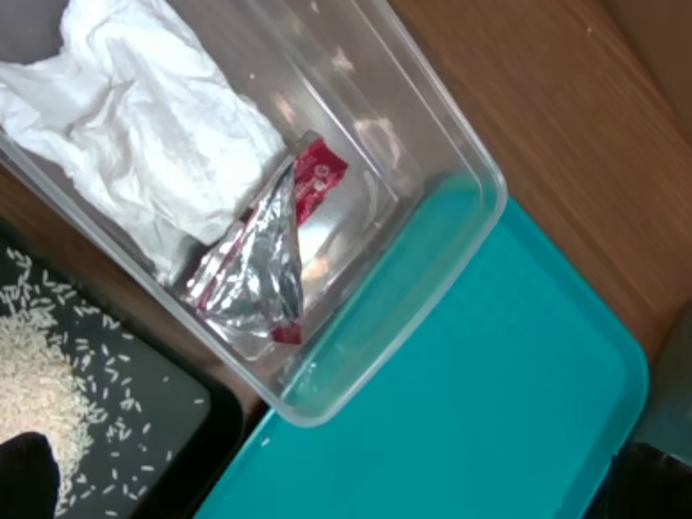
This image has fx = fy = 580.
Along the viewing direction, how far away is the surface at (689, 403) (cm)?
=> 51.3cm.
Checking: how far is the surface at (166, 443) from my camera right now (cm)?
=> Roughly 35.4cm.
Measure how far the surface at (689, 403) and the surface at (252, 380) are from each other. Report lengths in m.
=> roughly 0.418m
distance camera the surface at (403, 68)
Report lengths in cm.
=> Around 32.0cm.
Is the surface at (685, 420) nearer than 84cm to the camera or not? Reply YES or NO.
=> YES
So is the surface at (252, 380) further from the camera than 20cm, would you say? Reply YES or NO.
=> YES
